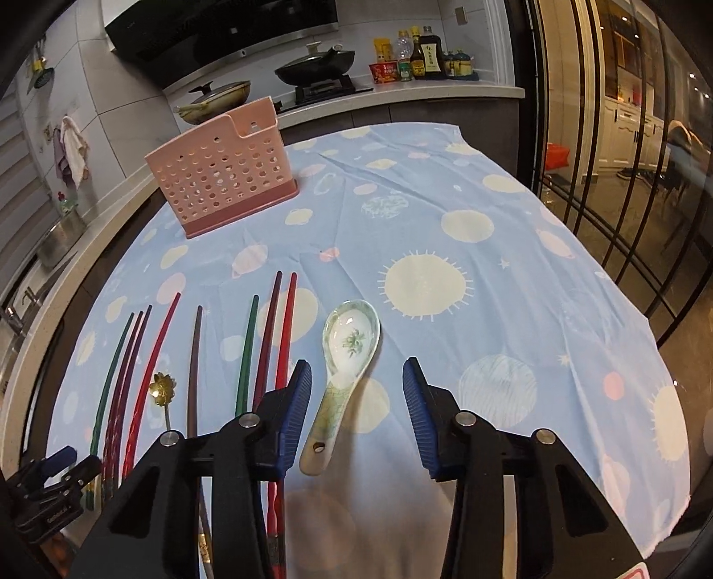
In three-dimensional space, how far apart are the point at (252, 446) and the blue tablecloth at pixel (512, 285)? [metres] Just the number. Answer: 0.194
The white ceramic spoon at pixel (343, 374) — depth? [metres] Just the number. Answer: 0.161
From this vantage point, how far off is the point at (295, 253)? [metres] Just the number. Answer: 0.259
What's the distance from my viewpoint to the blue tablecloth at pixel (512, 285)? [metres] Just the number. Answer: 0.185
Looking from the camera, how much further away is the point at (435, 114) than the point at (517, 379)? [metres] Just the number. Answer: 0.592
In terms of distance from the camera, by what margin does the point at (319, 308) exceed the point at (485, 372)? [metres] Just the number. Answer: 0.059
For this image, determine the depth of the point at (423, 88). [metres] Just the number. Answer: 0.657
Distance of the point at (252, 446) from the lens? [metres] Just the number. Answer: 0.068
